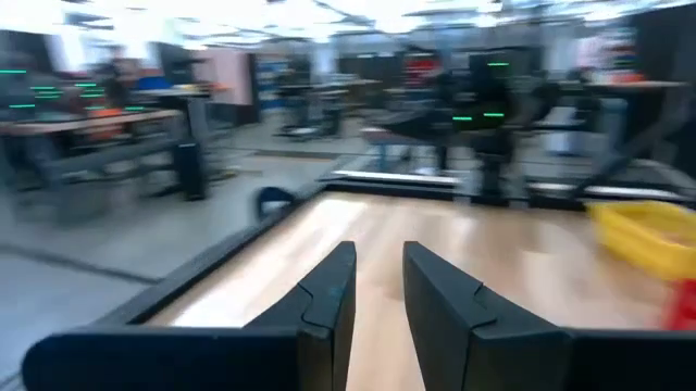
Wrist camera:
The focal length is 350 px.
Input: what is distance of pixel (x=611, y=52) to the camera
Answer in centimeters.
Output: 335.7cm
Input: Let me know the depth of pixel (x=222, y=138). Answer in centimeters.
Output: 542.1cm
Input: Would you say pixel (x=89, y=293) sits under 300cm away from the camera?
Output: Yes
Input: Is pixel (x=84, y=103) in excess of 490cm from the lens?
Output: No
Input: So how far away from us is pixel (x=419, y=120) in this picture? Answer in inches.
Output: 23.2in
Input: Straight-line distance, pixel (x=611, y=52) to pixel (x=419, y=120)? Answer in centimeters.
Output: 388.1cm
